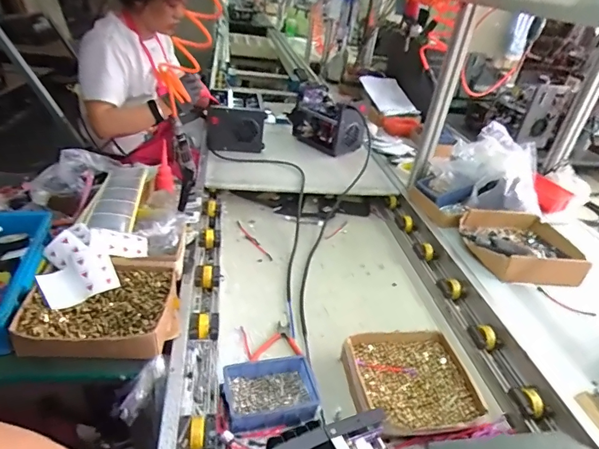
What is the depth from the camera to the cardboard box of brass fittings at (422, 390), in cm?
74.3
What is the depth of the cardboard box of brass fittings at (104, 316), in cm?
67.6
